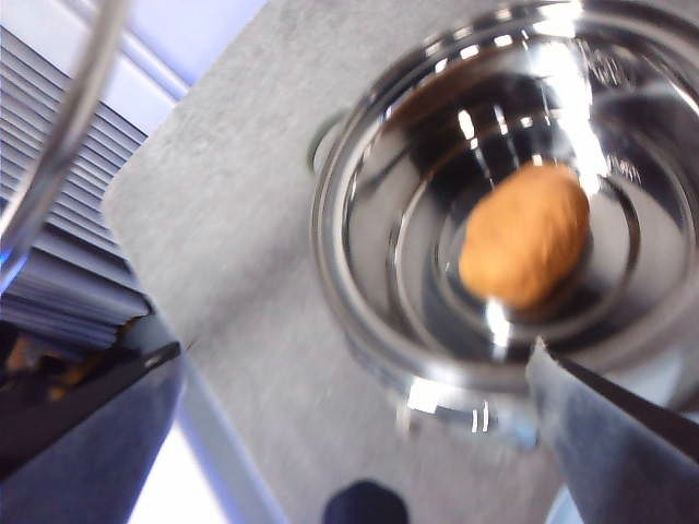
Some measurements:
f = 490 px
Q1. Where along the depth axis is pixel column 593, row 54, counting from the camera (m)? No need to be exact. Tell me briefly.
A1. In camera coordinates, pixel column 593, row 54 has a depth of 0.29 m.

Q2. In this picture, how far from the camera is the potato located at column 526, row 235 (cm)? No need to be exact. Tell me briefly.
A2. The potato located at column 526, row 235 has a depth from the camera of 28 cm.

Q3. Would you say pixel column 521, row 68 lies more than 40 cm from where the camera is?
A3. no

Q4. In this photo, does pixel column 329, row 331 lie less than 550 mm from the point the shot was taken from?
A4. yes

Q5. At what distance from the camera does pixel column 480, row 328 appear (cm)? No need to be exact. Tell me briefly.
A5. The camera sees pixel column 480, row 328 at a depth of 33 cm.

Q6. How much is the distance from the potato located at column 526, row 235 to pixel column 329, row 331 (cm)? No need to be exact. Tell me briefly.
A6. The potato located at column 526, row 235 and pixel column 329, row 331 are 22 cm apart.

